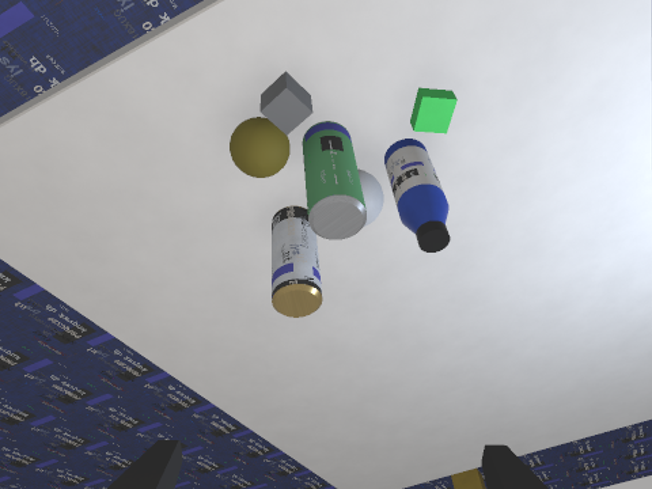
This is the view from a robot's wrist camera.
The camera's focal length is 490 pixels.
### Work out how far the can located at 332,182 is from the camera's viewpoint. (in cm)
43.7

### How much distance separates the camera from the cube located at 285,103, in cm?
46.3

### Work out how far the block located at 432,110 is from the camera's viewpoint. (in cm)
49.7

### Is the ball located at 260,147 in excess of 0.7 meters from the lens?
no

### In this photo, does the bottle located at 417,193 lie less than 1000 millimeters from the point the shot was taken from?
yes

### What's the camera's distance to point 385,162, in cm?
55.3

